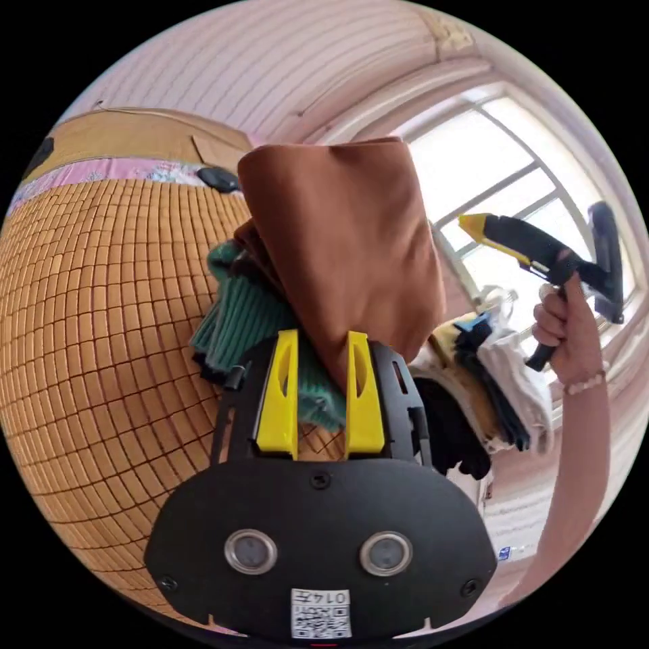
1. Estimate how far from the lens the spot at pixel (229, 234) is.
27.7 centimetres
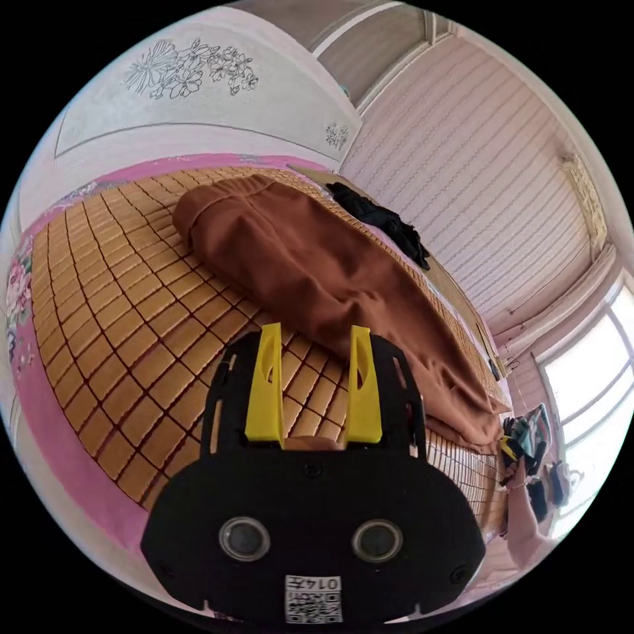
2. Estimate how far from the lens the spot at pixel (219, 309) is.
18.7 centimetres
